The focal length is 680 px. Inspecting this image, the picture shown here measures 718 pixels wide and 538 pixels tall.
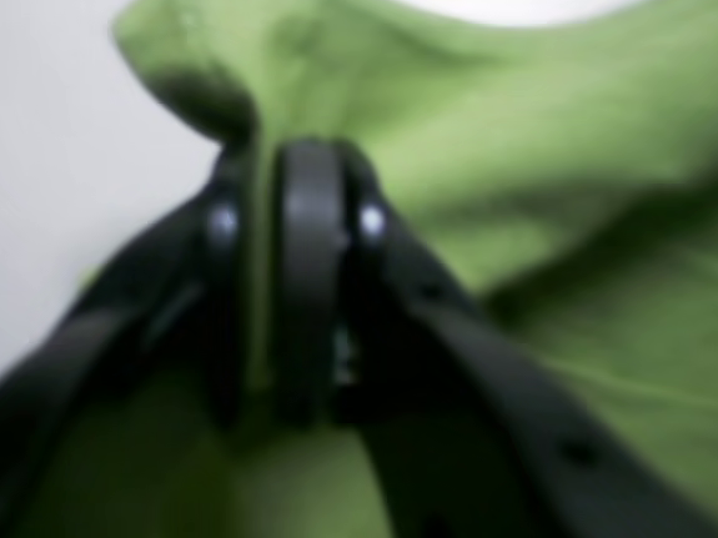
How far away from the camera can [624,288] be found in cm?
17.4

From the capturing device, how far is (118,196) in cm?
18.6

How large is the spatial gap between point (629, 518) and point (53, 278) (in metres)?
0.17

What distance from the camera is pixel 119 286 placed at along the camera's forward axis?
0.09 meters

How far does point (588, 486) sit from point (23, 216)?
6.85 inches

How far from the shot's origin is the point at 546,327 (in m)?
0.17

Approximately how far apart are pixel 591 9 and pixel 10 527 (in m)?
0.19

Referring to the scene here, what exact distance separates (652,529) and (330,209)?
0.06 m

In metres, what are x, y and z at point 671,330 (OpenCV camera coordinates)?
(0.074, 0.014, 0.174)

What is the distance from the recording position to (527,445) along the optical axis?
0.07 m

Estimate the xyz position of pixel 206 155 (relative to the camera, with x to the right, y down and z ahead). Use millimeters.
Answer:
(-43, -32, 187)

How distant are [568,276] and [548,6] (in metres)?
0.08

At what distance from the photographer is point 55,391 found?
0.217 ft

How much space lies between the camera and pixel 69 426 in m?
0.06

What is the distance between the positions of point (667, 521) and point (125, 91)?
17.3 cm

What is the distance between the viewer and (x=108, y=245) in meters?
0.19

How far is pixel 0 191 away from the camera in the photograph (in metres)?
0.19

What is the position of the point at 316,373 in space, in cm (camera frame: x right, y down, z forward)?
(-0.7, 1.6, 10.2)
